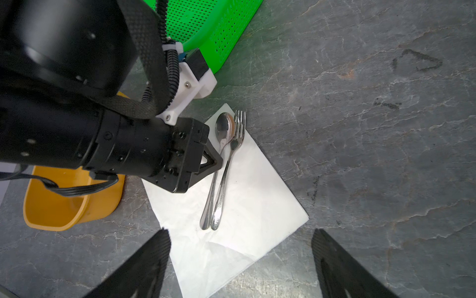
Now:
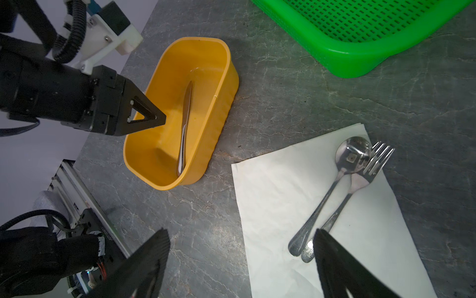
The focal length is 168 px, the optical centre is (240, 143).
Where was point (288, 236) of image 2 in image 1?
[198, 216]
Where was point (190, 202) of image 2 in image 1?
[113, 233]
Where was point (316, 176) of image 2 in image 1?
hidden
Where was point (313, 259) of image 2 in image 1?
[219, 224]
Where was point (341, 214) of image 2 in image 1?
[229, 176]
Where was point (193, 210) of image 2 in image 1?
[118, 240]
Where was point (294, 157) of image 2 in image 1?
hidden
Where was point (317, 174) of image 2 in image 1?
hidden
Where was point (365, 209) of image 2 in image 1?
[243, 164]
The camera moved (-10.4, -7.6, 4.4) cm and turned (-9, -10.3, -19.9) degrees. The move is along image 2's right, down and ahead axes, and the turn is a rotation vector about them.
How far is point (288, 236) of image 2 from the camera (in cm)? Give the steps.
In image 1: (198, 216)
Lens distortion: small, but non-square pixels can throw off triangulation
Estimated depth ≈ 22.4 cm
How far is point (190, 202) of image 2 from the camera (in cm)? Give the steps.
In image 1: (113, 233)
Lens distortion: small, but non-square pixels can throw off triangulation
Estimated depth ≈ 30.0 cm
